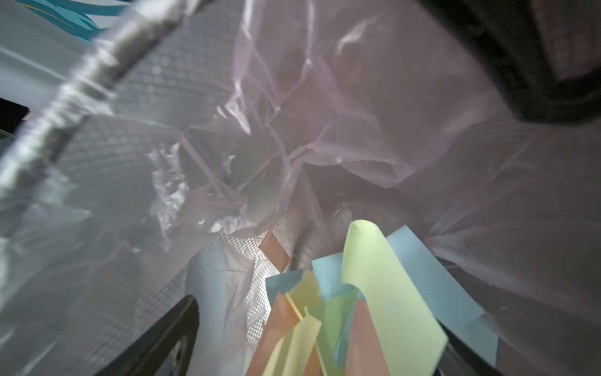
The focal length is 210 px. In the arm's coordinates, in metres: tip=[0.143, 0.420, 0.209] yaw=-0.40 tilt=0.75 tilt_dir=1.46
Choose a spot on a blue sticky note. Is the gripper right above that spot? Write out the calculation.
Blue sticky note: pixel (280, 284)
Spot straight below the gripper: (326, 273)
Error right in the image: about -0.043 m
Error up in the image: about -0.009 m
Image right, in the arm's axes = (cos(yaw), sin(yaw)) = (cos(-0.40), sin(-0.40)) = (0.921, -0.389)
Image up, in the arm's axes = (-sin(yaw), cos(yaw)) = (0.389, 0.921)
Move = error right * image right + error up * image up = -0.043 * (0.921, -0.389) + (-0.009) * (0.389, 0.921) = (-0.043, 0.008) m
New position = tip + move = (0.143, 0.420) + (-0.043, 0.008) = (0.100, 0.428) m
Length of the move = sqrt((-0.043)^2 + 0.008^2) = 0.044 m
Lined up (within 0.02 m)? 0.044 >= 0.02, so no
